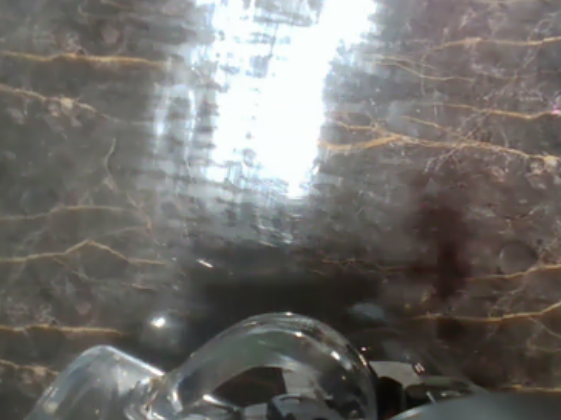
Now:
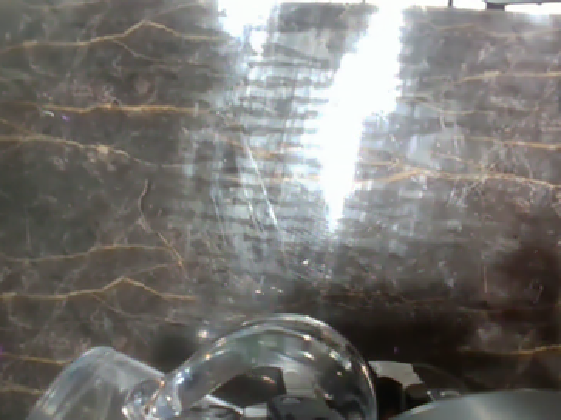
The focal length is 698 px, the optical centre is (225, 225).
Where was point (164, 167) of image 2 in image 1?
[133, 124]
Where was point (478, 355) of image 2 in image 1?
[448, 322]
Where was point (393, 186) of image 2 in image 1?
[371, 151]
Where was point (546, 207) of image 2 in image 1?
[520, 177]
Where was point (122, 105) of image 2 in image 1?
[88, 55]
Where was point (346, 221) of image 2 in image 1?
[323, 186]
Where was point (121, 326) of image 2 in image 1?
[85, 291]
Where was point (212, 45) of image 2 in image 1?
out of view
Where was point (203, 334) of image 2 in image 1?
[172, 301]
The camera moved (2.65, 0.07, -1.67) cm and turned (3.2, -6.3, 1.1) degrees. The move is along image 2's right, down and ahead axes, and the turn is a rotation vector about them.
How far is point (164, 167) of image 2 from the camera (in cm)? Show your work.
In image 1: (133, 124)
Lens distortion: small
With the camera's turn undone = (133, 124) rotated by (-3.2, 6.3, -1.1) degrees = (209, 165)
Disparity in x = 209 - 164 = 45 px
Pixels from centre = 209 - 225 = -16 px
Depth = (focal length * move right - pixels from centre * move ahead) / disparity = (698 * 2.65 - (-16) * (-1.67)) / 45 = (1849.7 - 26.72) / 45 = 1822.98 / 45 = 40.5 cm
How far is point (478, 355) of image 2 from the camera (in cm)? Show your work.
In image 1: (448, 322)
Lens distortion: small
With the camera's turn undone = (448, 322) rotated by (-3.2, 6.3, -1.1) degrees = (541, 362)
Disparity in x = 541 - 478 = 63 px
Pixels from centre = 541 - 225 = 316 px
Depth = (focal length * move right - pixels from centre * move ahead) / disparity = (698 * 2.65 - 316 * (-1.67)) / 63 = (1849.7 - (-527.72)) / 63 = 2377.42 / 63 = 37.7 cm
